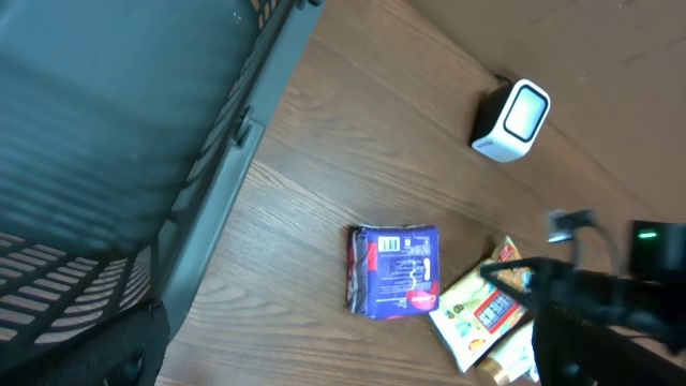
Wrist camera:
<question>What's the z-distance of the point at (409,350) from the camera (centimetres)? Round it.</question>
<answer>55 centimetres</answer>
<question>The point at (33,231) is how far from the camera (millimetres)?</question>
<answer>343 millimetres</answer>
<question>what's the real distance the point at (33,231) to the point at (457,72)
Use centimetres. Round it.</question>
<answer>64 centimetres</answer>
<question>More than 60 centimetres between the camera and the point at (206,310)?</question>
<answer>No</answer>
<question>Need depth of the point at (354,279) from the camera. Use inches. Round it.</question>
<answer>20 inches</answer>
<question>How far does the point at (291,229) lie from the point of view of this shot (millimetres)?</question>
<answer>483 millimetres</answer>
